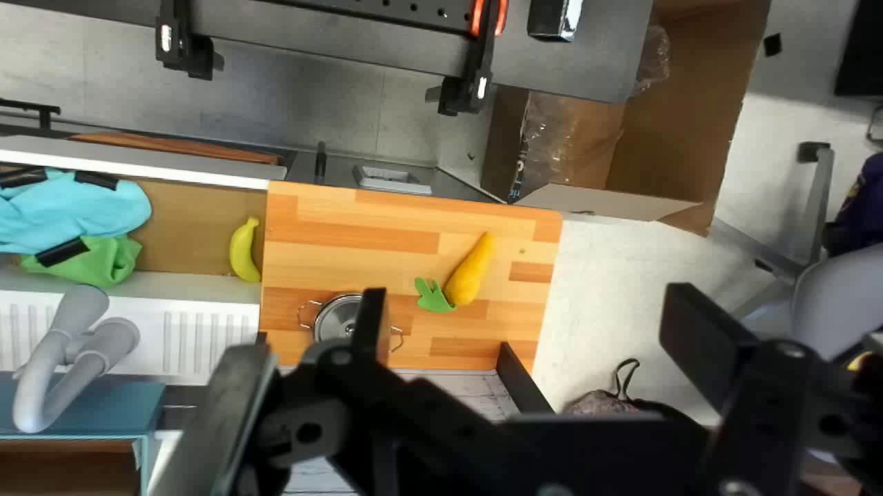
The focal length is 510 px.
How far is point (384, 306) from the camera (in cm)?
14.2
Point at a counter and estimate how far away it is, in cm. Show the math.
Pixel: (358, 220)
Edge pixels: (262, 271), (547, 297)
Size in pixels = √((547 - 262)² + (297 - 271)²) = 286 px
Physical size ≈ 38.5 cm
Depth = focal length × physical size / size in pixels = 510 × 38.5 / 286 = 68.7 cm
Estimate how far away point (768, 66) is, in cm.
133.9
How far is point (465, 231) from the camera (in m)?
0.665
